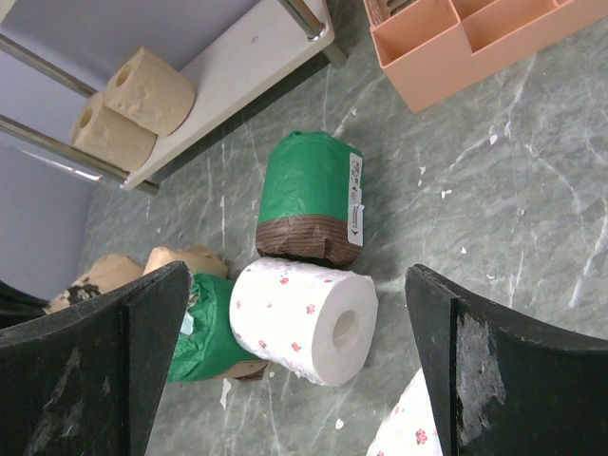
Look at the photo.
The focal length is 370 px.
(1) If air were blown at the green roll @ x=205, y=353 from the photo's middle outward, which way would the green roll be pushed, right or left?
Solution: left
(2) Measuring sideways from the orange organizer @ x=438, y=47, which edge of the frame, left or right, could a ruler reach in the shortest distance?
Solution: right
